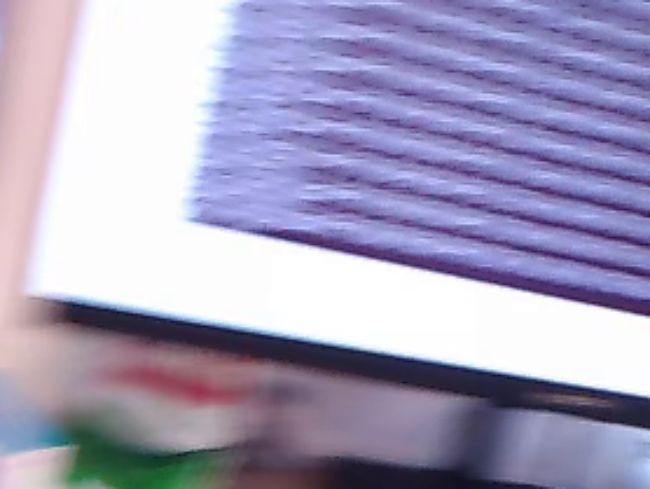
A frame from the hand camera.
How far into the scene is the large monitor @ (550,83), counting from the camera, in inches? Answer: Roughly 20.1 in from the viewpoint.
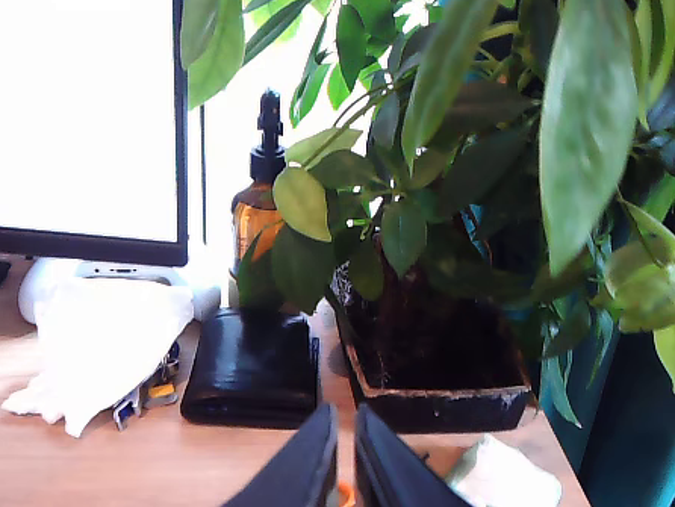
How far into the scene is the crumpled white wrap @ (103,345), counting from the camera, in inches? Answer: Roughly 19.0 in from the viewpoint.
